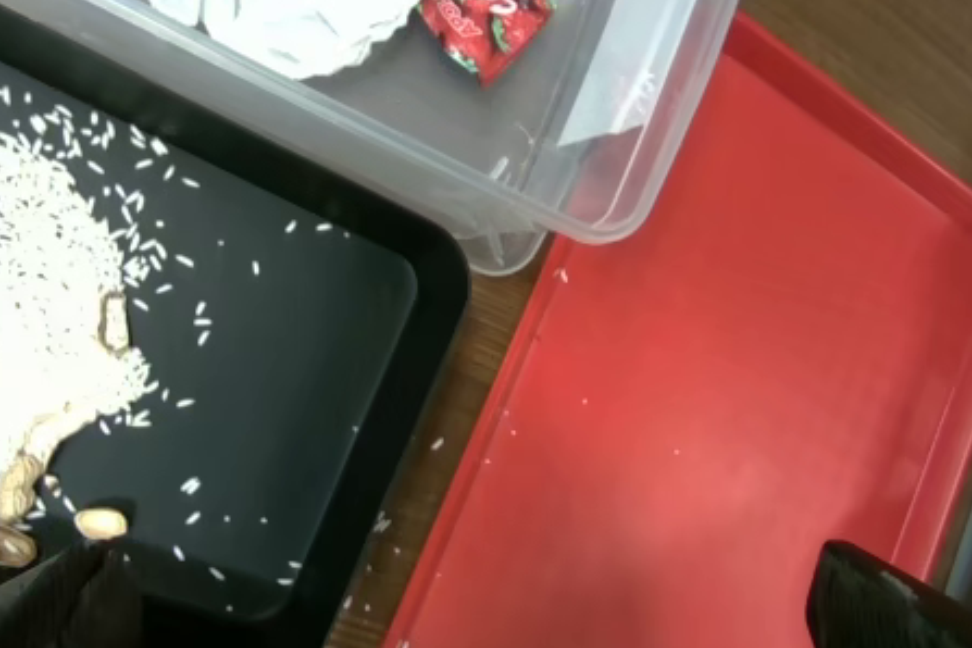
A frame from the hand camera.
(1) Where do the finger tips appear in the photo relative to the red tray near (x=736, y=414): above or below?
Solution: below
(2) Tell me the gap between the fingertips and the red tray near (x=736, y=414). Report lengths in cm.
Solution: 30.7 centimetres
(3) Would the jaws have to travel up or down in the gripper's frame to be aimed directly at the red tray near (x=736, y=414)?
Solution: down
